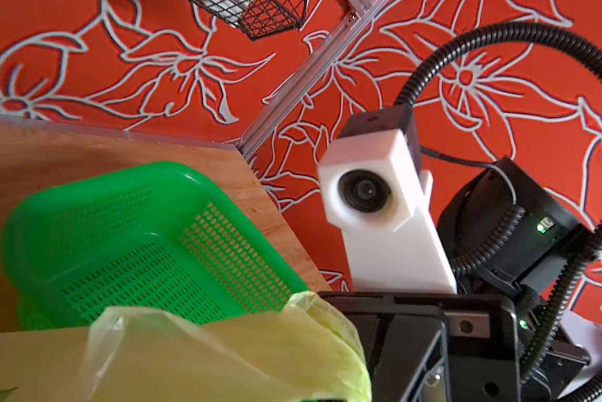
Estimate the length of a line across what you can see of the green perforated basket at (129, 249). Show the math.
True size ≈ 26.6 cm
Edge pixels: (8, 277), (256, 227)
Size in pixels = sqrt((256 - 8)^2 + (277 - 227)^2) = 253 px
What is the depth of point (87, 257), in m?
0.378
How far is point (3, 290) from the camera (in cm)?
31.5
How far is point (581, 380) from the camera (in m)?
0.213
